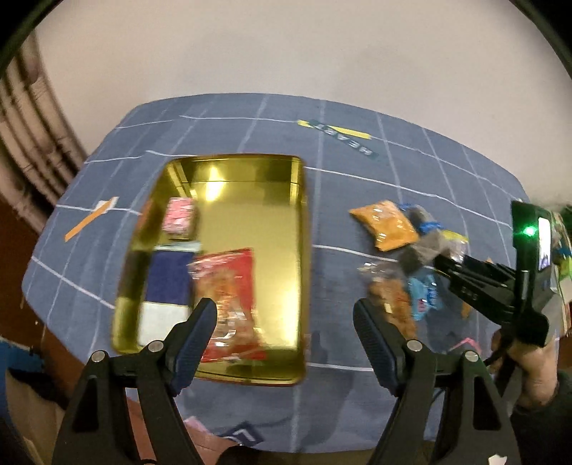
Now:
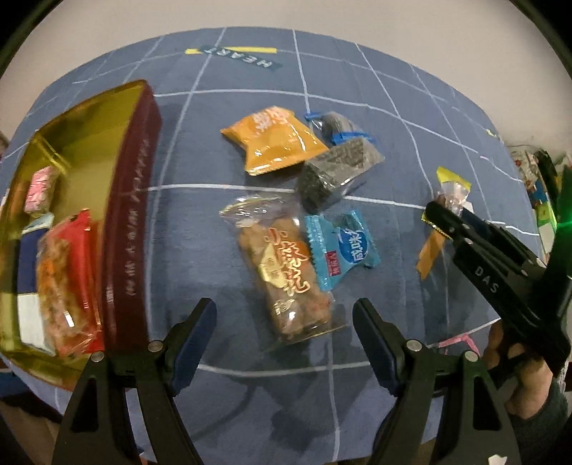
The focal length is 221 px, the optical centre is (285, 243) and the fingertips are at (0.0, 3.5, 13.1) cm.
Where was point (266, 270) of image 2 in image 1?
[388, 307]
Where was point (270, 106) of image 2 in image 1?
[383, 199]
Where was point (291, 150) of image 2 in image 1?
[400, 236]
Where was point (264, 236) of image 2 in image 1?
[387, 288]
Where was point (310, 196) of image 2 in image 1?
[409, 266]
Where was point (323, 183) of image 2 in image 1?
[419, 260]
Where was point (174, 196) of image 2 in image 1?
[323, 253]
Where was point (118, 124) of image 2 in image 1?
[262, 181]
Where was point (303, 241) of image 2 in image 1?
[406, 292]
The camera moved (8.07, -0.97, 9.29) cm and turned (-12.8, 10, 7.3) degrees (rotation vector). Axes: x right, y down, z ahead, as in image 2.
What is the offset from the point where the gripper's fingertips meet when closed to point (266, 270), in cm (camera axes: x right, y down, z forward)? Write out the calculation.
Same point in image 1: (388, 307)
Lens distortion: too large to triangulate
Estimated depth: about 12.3 cm
Right of the camera = (x - centre x) * depth / focal length = (266 - 285) * 12.3 / 221 = -1.1 cm
Down from the camera = (y - centre y) * depth / focal length = (270 - 243) * 12.3 / 221 = 1.5 cm
Offset = (right, down, depth) - fingertips = (-1.1, 1.5, 12.3) - (0.0, 3.5, 13.1) = (-1.1, -2.0, -0.8) cm
Would the fingertips close on that exact spot? no
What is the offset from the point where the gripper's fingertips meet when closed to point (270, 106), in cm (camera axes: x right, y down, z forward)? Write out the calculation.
Same point in image 1: (383, 199)
Lens distortion: too large to triangulate
Estimated depth: about 18.8 cm
Right of the camera: about -1.4 cm
Down from the camera: about -13.6 cm
Offset = (right, down, depth) - fingertips = (-1.4, -13.6, 18.8) - (0.0, 3.5, 13.1) = (-1.4, -17.1, 5.7) cm
Would the fingertips close on that exact spot? no
